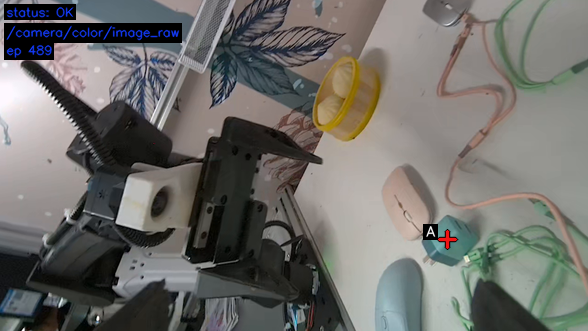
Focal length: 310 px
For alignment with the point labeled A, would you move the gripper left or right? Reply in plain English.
Easy: right.
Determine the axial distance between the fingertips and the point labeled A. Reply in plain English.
189 mm forward.
